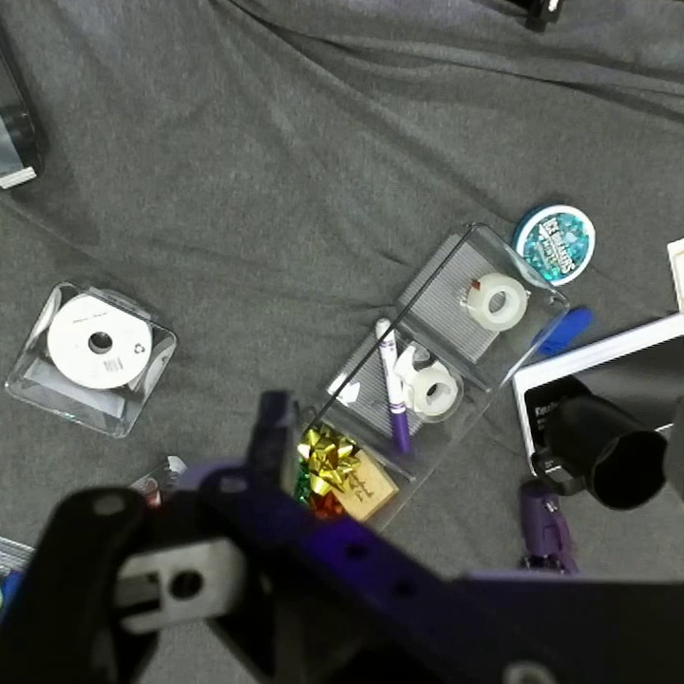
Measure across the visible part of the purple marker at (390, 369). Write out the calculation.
Physical size ≈ 13.6 cm
Endpoints: (382, 318), (404, 453)
Apparent size = sqrt((404 - 382)^2 + (453 - 318)^2) = 137 px
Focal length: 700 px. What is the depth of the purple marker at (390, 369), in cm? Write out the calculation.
Distance from the camera = focal length * physical size / apparent size = 700 * 13.6 / 137 = 69.5 cm
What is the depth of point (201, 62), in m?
0.552
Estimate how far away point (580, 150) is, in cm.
64.3
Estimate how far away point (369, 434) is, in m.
0.683
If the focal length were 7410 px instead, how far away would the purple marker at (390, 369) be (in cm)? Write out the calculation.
Distance from the camera = focal length * physical size / apparent size = 7410 * 13.6 / 137 = 735.6 cm
